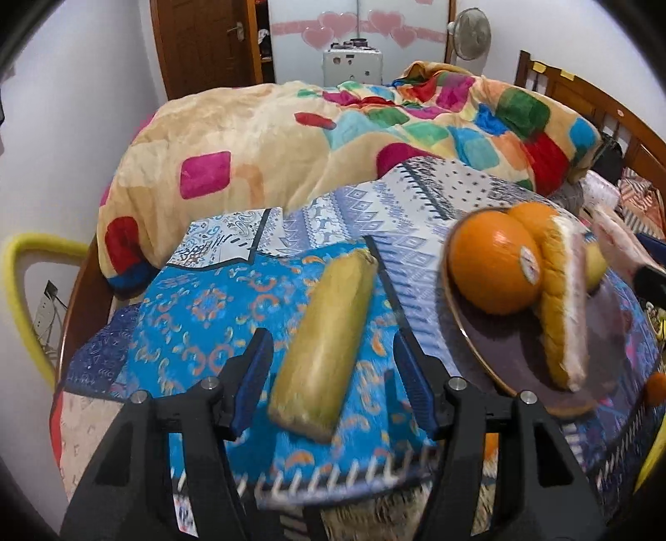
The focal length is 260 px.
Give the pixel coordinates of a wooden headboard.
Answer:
(583, 96)

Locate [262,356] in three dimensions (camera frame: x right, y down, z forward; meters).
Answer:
(-0.029, 0.036, 0.098)

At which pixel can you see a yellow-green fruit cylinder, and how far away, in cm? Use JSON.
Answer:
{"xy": [325, 341], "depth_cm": 12.3}

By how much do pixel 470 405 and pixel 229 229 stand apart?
28.5 cm

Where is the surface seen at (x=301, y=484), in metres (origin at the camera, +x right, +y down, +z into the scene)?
(-0.017, 0.114, 0.098)

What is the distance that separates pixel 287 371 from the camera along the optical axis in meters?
0.11

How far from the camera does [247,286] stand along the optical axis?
17.8 cm

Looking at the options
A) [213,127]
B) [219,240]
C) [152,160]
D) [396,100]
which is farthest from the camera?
[396,100]

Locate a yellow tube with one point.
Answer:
(12, 293)

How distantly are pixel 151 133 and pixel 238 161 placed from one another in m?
0.28

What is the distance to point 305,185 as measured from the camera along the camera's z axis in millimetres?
354

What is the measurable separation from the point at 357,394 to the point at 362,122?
40.4 cm

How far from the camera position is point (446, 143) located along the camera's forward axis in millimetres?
407

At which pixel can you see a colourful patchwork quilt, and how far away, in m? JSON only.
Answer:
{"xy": [333, 146], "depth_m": 0.378}

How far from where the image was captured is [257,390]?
8.8 cm

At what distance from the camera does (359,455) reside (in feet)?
0.36

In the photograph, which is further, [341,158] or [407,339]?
[341,158]

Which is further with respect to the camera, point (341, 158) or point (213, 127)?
point (213, 127)

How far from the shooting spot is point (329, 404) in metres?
0.11

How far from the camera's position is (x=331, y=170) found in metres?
0.34

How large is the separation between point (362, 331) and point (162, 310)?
15.8cm
